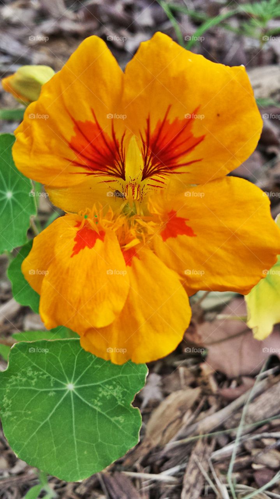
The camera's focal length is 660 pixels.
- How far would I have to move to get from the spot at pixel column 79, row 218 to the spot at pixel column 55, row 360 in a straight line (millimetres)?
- Approximately 31 mm.
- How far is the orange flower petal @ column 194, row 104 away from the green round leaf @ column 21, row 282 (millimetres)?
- Approximately 58 mm.
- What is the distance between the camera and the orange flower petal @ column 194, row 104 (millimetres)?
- Approximately 120 mm.
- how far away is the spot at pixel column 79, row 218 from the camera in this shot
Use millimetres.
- Approximately 132 mm.
